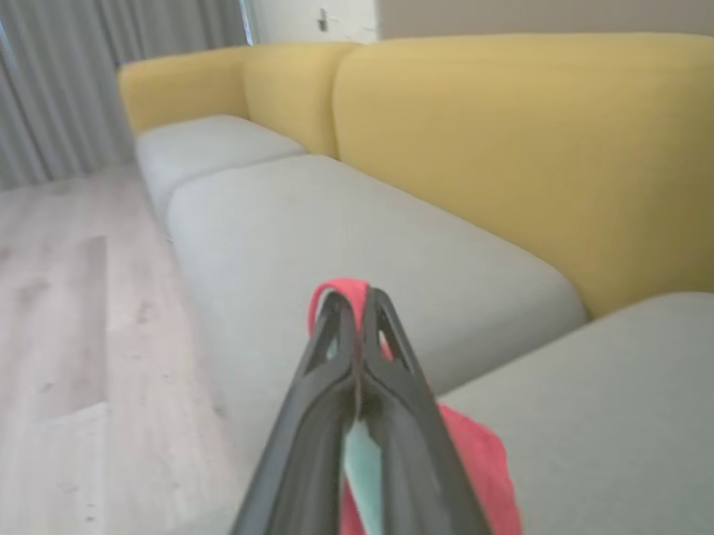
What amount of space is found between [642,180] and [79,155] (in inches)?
136.39

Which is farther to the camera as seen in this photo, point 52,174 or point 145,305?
point 52,174

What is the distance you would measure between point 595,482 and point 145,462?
34.06 inches

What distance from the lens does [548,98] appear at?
76.3 cm

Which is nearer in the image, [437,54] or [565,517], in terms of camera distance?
[565,517]

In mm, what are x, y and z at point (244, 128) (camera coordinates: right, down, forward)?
(-507, -627, 2039)

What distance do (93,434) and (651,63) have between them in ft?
4.168

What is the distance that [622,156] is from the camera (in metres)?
0.667

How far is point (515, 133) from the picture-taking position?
835 millimetres

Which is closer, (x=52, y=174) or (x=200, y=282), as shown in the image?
(x=200, y=282)

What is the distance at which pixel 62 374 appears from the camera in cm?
120.1

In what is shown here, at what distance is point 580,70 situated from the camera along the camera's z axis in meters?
0.723

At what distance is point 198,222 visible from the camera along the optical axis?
1126 millimetres

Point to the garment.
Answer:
(479, 479)

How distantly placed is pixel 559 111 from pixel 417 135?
17.08 inches

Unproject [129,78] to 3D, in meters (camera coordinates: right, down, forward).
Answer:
(-1.210, -1.009, 2.382)

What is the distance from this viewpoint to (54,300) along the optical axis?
157.5 cm

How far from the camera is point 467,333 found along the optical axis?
65.3cm
